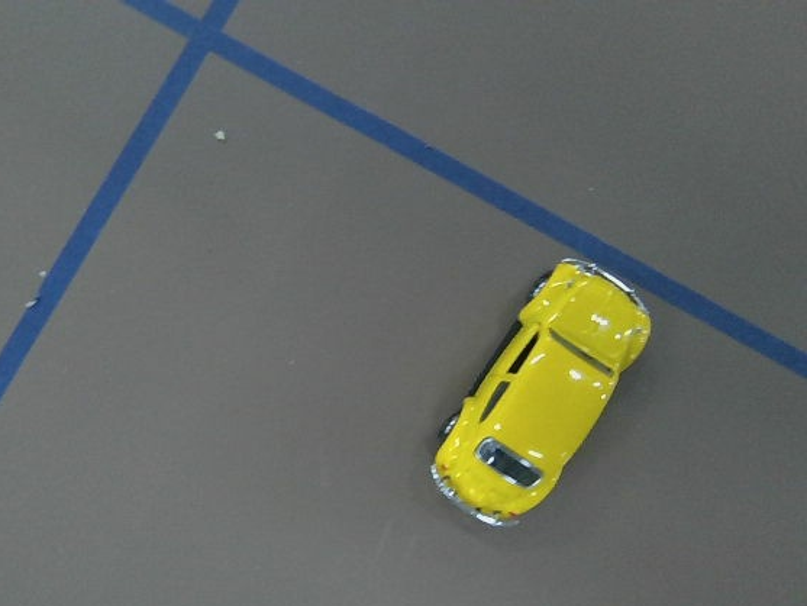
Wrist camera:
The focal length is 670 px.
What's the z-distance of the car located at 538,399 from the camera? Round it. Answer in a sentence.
The car located at 538,399 is at a depth of 26 centimetres.
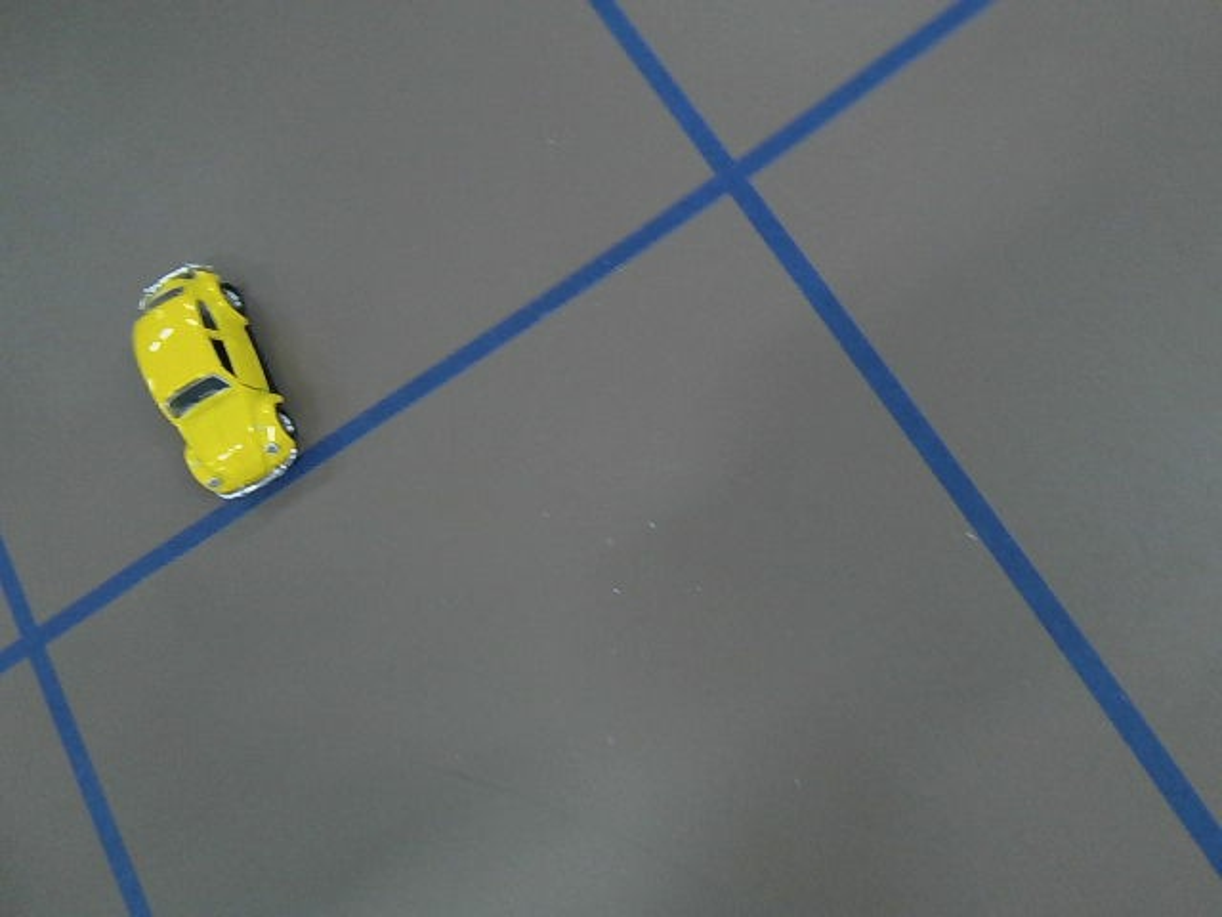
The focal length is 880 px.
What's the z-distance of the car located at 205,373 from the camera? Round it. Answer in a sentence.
The car located at 205,373 is at a depth of 39 centimetres.
